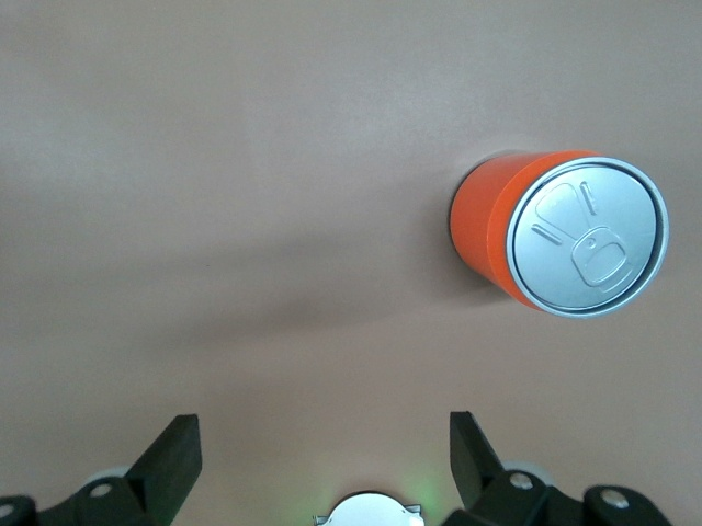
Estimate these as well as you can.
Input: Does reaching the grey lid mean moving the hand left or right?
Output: right
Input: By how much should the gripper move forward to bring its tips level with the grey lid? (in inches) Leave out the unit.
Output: 10.5
